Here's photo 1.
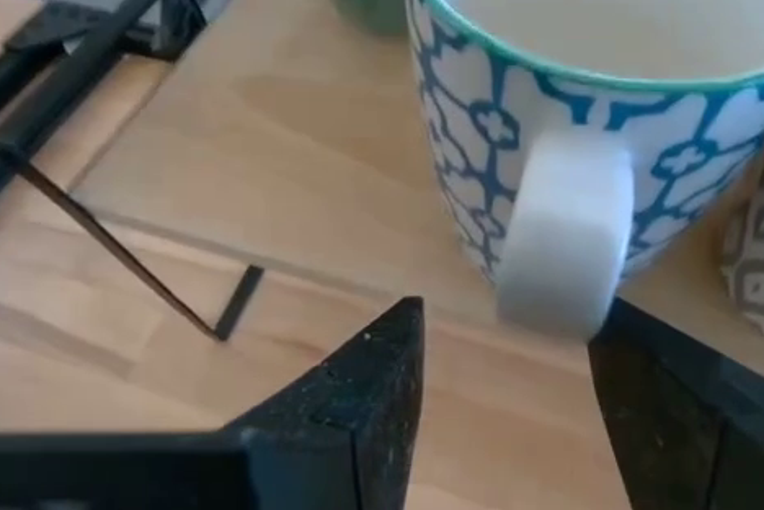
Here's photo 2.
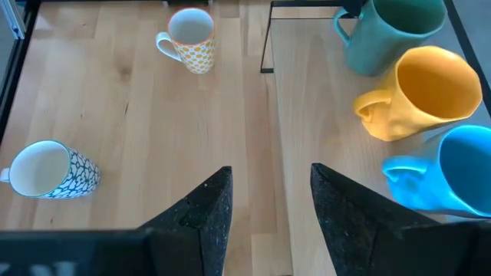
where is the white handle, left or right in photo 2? Left
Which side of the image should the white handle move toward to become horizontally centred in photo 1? Left
